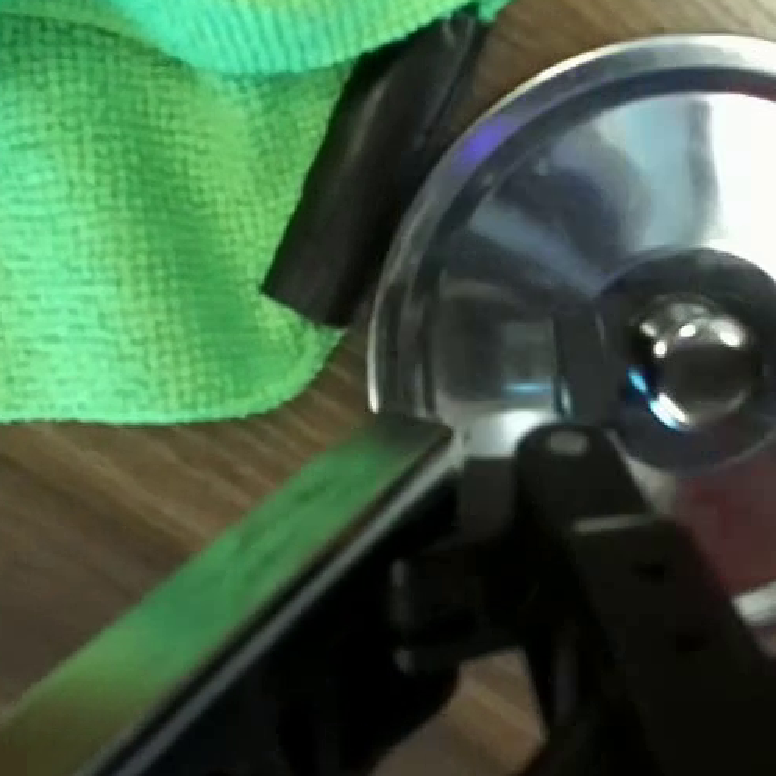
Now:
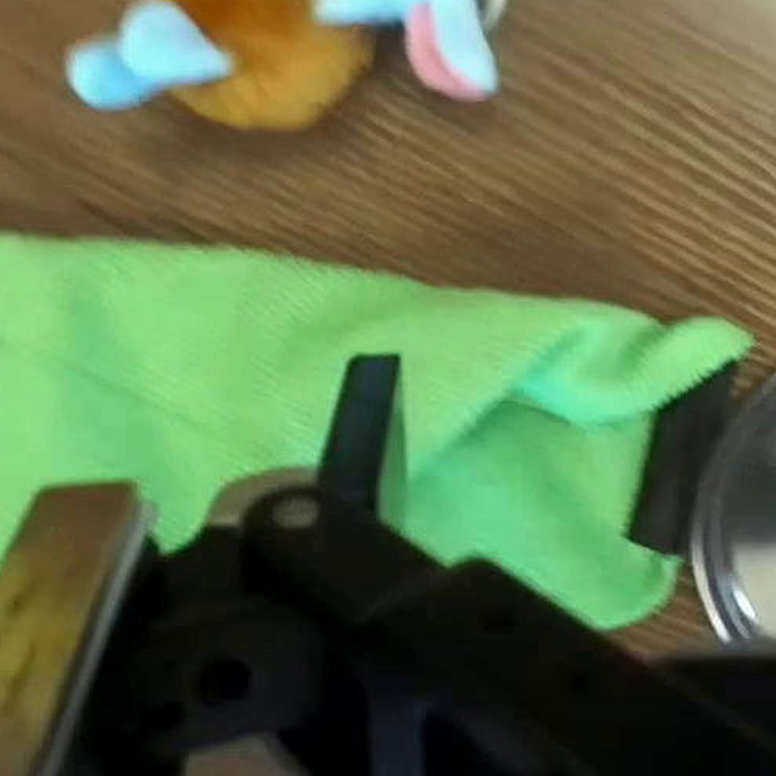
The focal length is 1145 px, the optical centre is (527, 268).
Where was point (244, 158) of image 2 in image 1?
out of view
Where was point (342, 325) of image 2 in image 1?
out of view
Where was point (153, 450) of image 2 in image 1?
out of view
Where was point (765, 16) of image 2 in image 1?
out of view
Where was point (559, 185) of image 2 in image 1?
out of view
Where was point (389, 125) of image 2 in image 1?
out of view
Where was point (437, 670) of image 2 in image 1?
on the gripper
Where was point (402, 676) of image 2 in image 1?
on the gripper
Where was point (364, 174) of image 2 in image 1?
out of view
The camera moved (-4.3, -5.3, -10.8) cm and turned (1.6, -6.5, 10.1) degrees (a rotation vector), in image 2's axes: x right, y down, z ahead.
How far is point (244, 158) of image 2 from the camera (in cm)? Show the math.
Same point in image 1: out of view, so can't triangulate
Depth ≈ 28.0 cm
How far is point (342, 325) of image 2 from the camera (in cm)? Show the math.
Same point in image 1: out of view, so can't triangulate
Depth ≈ 26.9 cm
